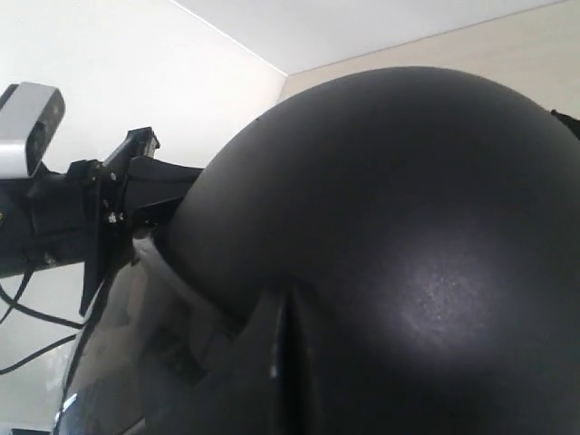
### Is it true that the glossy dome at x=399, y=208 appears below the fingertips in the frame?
No.

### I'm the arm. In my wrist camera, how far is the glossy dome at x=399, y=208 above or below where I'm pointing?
Up 3.3 centimetres.

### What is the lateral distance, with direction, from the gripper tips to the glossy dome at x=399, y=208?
Right 2.7 centimetres.

